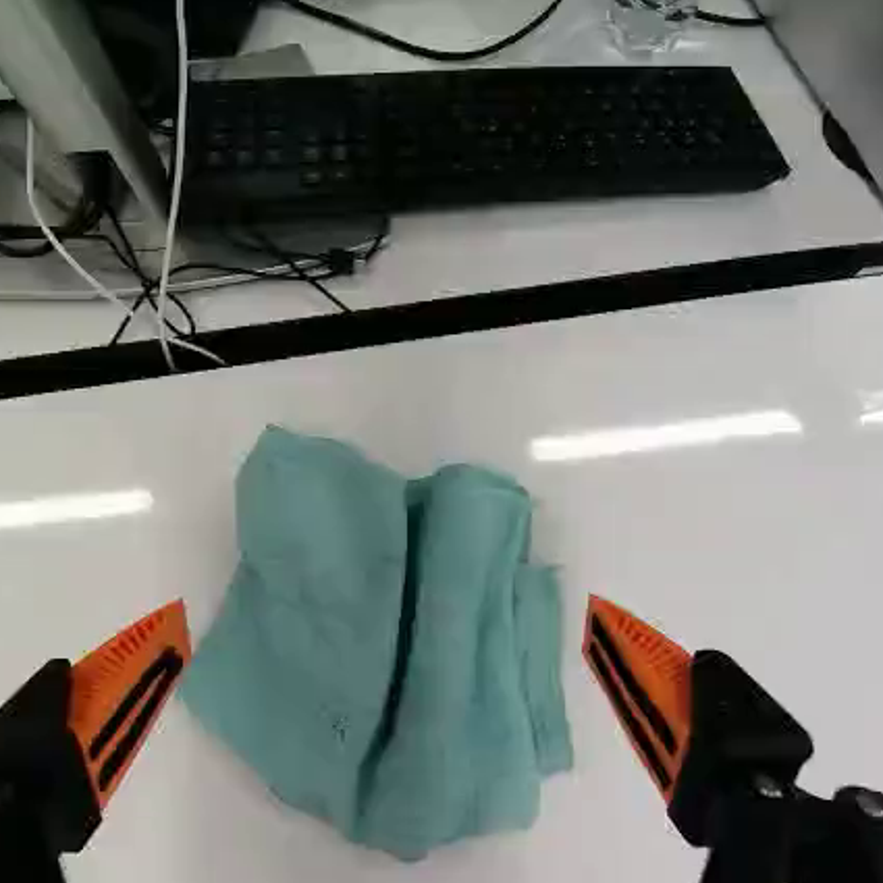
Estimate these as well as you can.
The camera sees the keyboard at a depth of 35.2 cm.
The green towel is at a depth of 27.2 cm.
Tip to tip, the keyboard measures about 42.4 cm.
